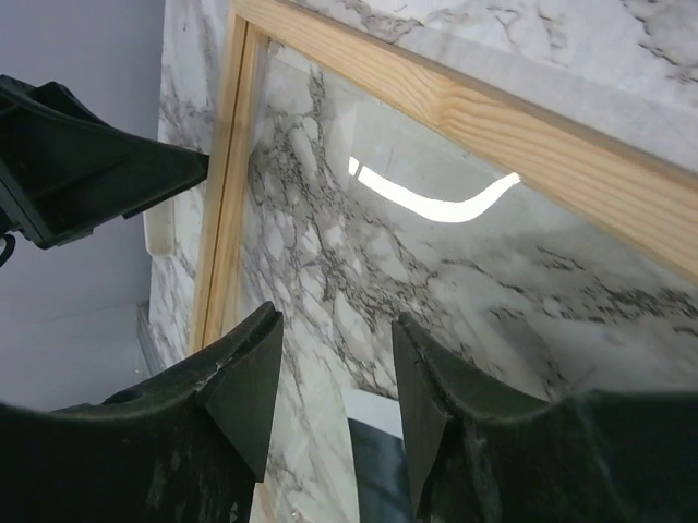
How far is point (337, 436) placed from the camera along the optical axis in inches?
9.62

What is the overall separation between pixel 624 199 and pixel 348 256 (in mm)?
132

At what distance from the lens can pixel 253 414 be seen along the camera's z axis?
0.374ft

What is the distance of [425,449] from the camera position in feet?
0.276

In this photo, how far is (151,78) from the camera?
1.616 feet

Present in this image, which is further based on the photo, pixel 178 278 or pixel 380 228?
pixel 178 278

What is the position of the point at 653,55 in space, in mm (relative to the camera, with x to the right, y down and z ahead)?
(76, -53, 106)

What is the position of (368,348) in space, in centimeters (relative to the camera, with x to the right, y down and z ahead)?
(0.8, 4.1, 21.2)

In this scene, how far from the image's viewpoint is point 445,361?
0.318 feet

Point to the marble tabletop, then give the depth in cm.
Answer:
(612, 33), 11.2 cm

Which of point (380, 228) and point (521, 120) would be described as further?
point (380, 228)

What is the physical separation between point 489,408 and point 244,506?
0.072 m

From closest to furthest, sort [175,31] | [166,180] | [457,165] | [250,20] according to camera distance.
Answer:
1. [457,165]
2. [166,180]
3. [250,20]
4. [175,31]

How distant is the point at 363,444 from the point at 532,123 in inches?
6.66

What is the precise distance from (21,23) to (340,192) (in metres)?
0.416

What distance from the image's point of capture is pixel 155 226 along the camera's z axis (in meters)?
0.457

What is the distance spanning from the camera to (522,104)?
13.2 centimetres

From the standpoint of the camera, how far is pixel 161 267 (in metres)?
0.536
